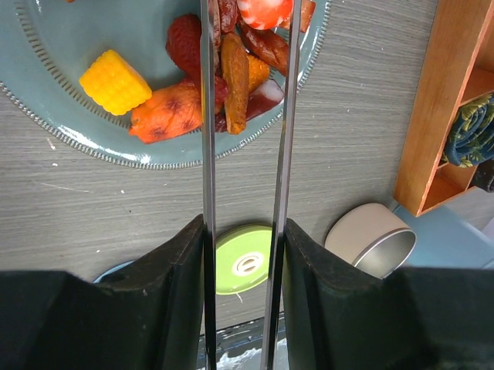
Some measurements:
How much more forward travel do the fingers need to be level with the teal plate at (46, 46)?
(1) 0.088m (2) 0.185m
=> 1
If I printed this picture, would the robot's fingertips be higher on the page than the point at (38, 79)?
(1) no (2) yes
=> 1
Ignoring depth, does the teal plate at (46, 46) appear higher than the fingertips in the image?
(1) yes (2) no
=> 1
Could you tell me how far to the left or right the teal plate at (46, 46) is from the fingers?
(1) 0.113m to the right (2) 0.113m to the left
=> 2
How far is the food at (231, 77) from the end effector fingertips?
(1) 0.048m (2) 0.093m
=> 2
